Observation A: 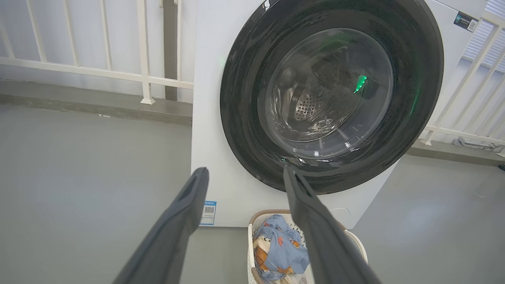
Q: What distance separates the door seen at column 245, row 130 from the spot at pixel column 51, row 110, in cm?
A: 125.4 centimetres
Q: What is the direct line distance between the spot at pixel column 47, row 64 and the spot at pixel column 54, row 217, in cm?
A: 93.7 centimetres
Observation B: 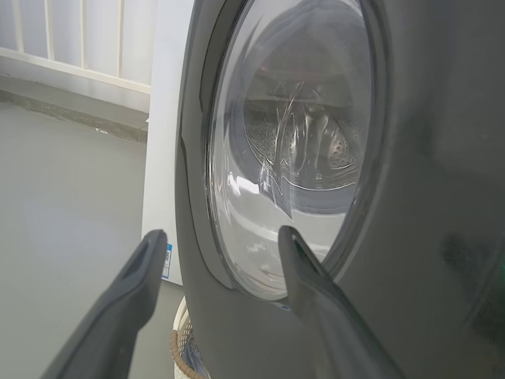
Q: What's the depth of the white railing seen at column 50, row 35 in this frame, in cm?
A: 121.4 centimetres
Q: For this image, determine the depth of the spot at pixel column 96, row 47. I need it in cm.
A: 122.4 centimetres
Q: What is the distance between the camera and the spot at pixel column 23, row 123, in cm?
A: 116.1 centimetres
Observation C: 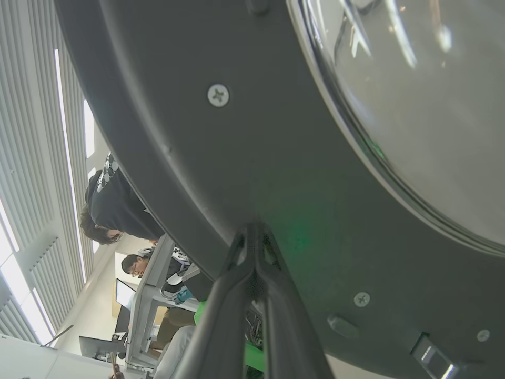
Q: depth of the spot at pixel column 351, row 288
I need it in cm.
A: 12.6 centimetres
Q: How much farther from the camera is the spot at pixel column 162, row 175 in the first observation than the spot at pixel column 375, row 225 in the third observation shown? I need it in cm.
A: 63.6 centimetres
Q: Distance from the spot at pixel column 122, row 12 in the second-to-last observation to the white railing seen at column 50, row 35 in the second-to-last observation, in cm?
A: 38.1 centimetres
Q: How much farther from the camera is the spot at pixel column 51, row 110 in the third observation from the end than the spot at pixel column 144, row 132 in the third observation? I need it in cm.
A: 93.1 centimetres
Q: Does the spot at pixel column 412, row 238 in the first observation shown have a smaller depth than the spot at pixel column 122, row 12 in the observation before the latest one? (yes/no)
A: yes
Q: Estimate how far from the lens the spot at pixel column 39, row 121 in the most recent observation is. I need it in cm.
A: 225.7 centimetres
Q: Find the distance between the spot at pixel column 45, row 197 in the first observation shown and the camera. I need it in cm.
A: 56.8 centimetres
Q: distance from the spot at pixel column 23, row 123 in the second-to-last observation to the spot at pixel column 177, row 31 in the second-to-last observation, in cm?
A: 116.5 centimetres
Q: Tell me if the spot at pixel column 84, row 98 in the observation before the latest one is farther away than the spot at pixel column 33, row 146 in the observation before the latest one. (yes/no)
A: yes
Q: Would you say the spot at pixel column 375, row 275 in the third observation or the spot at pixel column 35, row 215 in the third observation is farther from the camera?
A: the spot at pixel column 35, row 215 in the third observation
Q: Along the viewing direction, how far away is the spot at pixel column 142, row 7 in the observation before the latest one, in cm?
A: 113.6 centimetres
